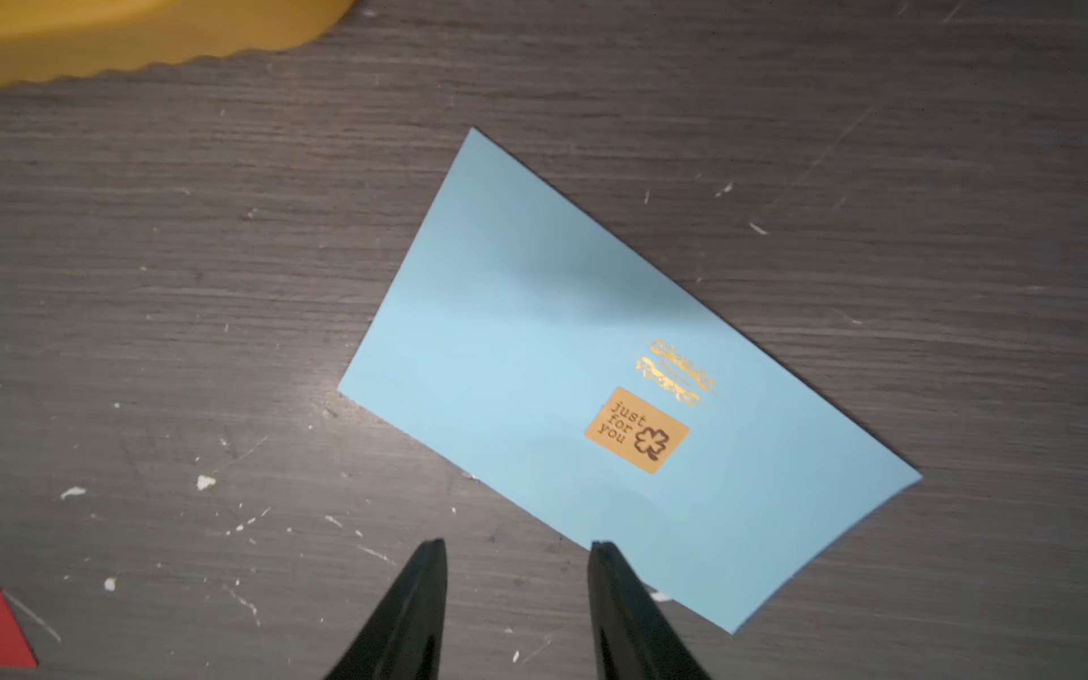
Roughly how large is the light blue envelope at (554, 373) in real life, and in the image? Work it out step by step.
True size ≈ 21.9 cm
Edge pixels: (406, 258), (802, 566)
Size in pixels = √((802 - 406)² + (566 - 258)²) = 502 px
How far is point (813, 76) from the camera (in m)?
0.12
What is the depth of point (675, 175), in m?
0.13
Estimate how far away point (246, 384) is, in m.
0.17
